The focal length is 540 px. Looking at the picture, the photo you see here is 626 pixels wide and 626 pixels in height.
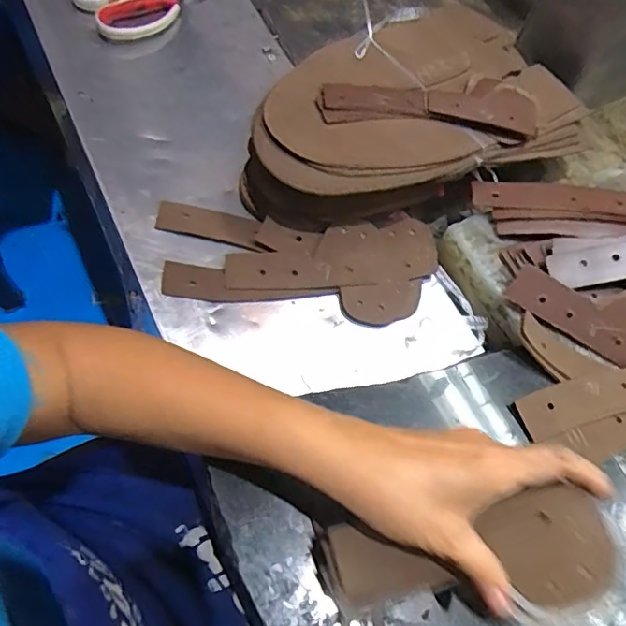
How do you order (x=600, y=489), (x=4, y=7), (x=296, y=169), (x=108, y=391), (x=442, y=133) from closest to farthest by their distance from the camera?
(x=600, y=489)
(x=108, y=391)
(x=296, y=169)
(x=442, y=133)
(x=4, y=7)

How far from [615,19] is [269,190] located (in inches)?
14.49

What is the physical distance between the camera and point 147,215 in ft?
1.547

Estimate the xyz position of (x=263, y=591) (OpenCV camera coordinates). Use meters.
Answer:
(-0.030, 0.170, 0.321)

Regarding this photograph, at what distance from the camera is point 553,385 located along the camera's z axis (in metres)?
0.399

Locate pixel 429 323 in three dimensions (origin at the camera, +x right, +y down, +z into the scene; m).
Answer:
(0.097, 0.009, 0.454)

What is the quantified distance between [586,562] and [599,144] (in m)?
0.489

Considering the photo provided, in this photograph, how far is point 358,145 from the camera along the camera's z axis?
18.12 inches

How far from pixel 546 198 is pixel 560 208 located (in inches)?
0.57

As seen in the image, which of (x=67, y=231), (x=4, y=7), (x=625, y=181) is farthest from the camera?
(x=67, y=231)

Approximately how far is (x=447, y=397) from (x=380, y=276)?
12.8 cm

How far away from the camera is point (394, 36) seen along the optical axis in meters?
0.535

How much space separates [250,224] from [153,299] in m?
0.113

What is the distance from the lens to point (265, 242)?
477 millimetres

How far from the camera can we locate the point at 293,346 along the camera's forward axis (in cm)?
44.0

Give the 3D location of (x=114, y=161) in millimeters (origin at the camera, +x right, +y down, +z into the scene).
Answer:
(-188, -143, 507)

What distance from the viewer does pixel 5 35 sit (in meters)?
1.003

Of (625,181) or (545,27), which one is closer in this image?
(625,181)

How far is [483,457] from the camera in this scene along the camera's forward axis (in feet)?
0.873

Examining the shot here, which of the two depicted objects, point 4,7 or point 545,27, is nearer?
point 545,27

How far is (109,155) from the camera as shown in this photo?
1.676 feet

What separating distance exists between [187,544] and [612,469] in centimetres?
32.3

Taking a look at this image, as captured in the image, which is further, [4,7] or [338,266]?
[4,7]
